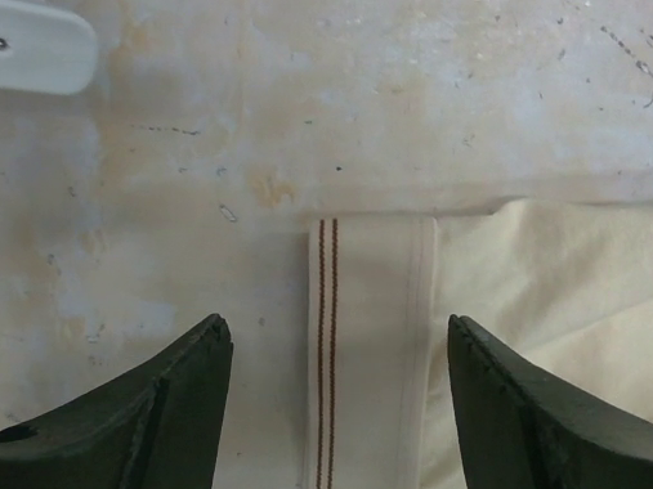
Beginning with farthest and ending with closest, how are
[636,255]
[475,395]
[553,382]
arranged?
[636,255], [475,395], [553,382]

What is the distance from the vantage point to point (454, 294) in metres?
0.16

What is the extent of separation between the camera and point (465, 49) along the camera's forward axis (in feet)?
0.54

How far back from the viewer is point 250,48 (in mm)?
169

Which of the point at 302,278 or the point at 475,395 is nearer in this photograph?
the point at 475,395

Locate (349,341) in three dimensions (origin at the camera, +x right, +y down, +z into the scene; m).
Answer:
(0.007, 0.029, 0.164)

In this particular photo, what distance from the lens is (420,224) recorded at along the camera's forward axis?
0.16 metres

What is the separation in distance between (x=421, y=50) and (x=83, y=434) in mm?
138

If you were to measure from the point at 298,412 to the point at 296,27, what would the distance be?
118 mm

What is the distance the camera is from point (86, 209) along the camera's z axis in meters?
0.17

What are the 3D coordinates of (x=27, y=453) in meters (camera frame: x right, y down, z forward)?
(-0.035, 0.024, 0.064)

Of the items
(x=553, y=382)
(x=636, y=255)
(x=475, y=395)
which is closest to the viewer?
(x=553, y=382)

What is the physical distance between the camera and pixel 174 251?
174mm

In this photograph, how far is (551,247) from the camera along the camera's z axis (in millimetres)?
159

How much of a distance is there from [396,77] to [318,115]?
0.03 meters

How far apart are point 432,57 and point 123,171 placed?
100 millimetres

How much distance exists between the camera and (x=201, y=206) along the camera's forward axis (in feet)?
0.56

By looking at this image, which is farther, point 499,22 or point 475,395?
point 499,22

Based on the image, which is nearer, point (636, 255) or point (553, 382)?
point (553, 382)

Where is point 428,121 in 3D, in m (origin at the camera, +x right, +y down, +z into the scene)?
(0.031, -0.037, 0.168)

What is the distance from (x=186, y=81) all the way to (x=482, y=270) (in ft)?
0.34

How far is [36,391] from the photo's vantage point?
7.03 inches

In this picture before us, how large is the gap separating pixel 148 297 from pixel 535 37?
0.14 meters
